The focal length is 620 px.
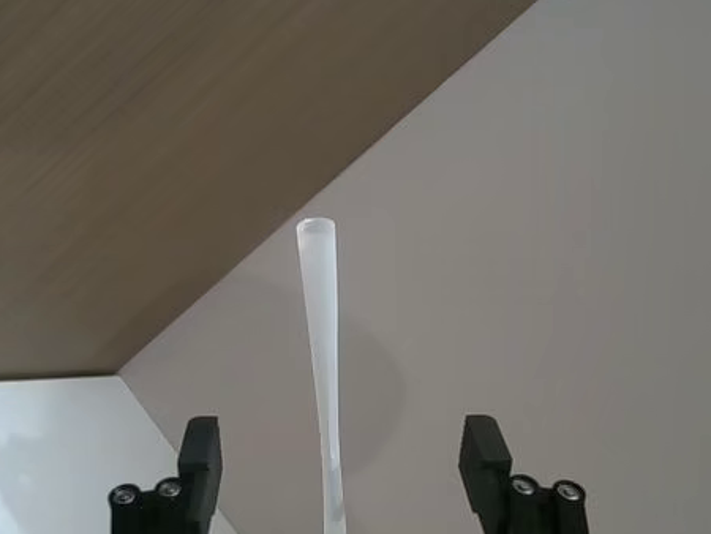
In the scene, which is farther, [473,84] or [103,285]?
[473,84]

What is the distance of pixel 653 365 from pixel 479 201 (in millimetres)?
233

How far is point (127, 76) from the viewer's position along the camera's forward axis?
0.342m

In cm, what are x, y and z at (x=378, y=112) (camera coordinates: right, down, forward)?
(2.2, -15.3, 63.4)

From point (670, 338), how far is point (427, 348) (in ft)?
0.769

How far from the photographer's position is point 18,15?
263 mm

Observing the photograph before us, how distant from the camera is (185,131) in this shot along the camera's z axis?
16.83 inches

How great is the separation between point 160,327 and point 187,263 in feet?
0.457

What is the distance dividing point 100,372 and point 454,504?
42.8 centimetres

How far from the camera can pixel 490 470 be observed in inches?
6.50

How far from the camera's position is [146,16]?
317 mm

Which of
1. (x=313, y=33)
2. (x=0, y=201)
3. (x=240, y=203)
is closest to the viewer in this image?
(x=0, y=201)

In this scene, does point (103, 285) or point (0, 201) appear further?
point (103, 285)

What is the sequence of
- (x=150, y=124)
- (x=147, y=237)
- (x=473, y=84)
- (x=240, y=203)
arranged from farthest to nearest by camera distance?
1. (x=473, y=84)
2. (x=240, y=203)
3. (x=147, y=237)
4. (x=150, y=124)

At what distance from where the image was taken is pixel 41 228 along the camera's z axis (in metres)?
0.398

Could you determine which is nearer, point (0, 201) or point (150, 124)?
point (0, 201)

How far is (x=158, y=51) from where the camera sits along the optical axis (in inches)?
13.53

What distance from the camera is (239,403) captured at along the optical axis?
70.9cm

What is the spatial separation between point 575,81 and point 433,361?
1.042ft

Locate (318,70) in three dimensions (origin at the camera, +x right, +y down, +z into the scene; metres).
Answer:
(-0.029, -0.150, 0.487)

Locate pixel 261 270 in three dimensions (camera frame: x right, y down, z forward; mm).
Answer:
(-109, 5, 717)

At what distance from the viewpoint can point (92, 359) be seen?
65.6 centimetres

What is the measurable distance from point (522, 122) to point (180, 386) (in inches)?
18.88
